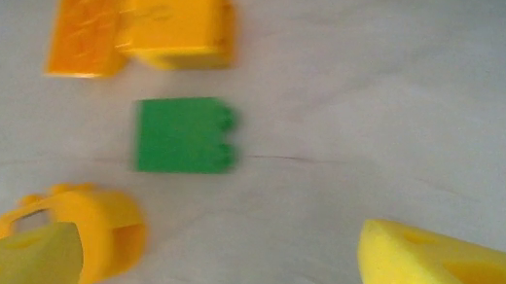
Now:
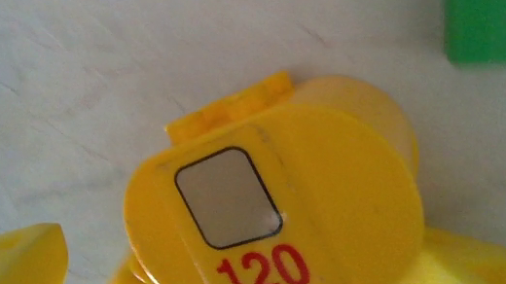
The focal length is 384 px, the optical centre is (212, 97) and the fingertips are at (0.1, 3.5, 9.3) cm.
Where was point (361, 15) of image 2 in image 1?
[112, 147]
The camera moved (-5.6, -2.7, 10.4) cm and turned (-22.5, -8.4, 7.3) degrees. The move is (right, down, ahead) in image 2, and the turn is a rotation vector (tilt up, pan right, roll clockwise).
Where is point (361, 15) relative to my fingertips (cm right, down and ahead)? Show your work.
Match in image 1: (112, 147)
Lens distortion: small
Corrected for the turn = (112, 147) rotated by (22.5, 8.4, -7.3) degrees = (167, 3)
Shift in x = 167 − 361 = -194 px
Pixels from centre = 167 − 212 = -45 px
Depth = (focal length × move right − pixels from centre × move ahead) / shift = (384 × (-5.6) − (-45) × 10.4) / (-194) = (-2150.4 − (-468)) / (-194) = -1682.4 / (-194) = 8.7 cm
Right of the camera = (x − centre x) × depth / focal length = (361 − 212) × 8.7 / 384 = 3.4 cm
Down from the camera = (y − centre y) × depth / focal length = (15 − 97) × 8.7 / 384 = -1.9 cm
Offset = (right, down, depth) − fingertips = (3.4, -1.9, 8.7) − (0.1, 3.5, 9.3) = (3.3, -5.4, -0.6) cm
Is that point where the fingertips would close? no
